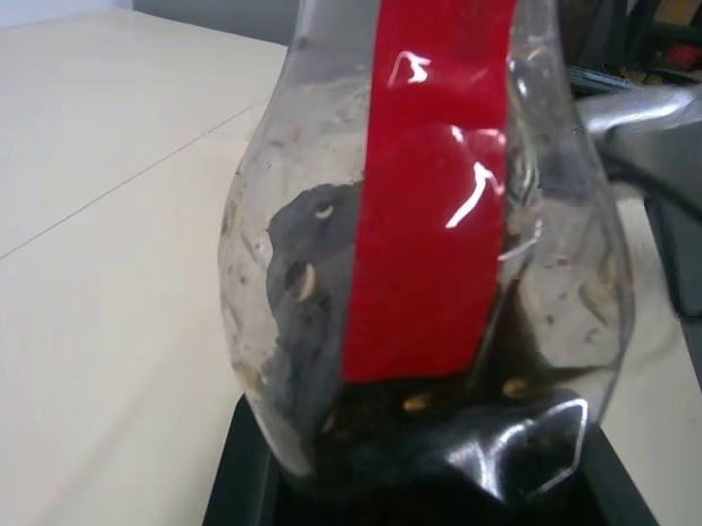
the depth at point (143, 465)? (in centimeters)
~18.9 cm
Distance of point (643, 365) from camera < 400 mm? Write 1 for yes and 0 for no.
1
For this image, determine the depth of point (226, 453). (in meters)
~0.068 m
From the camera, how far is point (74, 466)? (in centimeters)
~18.5 cm
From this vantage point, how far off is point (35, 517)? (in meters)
~0.169 m
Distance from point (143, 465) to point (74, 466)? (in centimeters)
~2.8 cm
